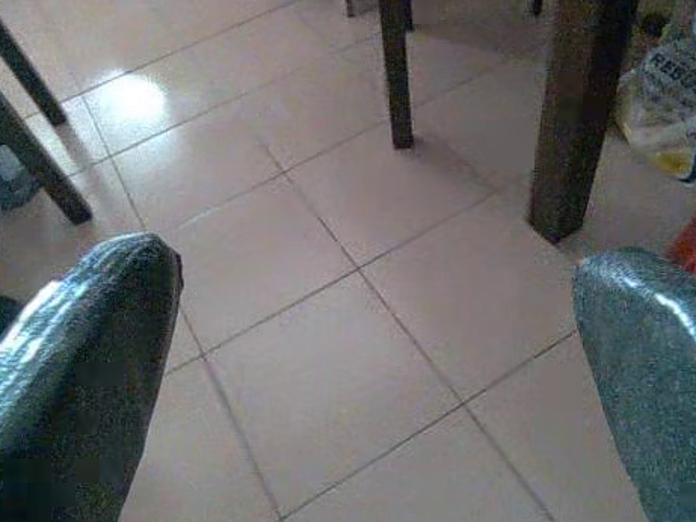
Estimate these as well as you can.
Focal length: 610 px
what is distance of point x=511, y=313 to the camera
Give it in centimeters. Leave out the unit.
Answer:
89.8
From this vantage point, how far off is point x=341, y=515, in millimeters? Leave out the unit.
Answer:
787
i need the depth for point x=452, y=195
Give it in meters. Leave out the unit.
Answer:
1.036
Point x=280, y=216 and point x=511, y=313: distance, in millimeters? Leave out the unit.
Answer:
424
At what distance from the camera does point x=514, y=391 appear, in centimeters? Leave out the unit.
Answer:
83.9
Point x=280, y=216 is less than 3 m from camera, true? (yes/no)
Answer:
Yes
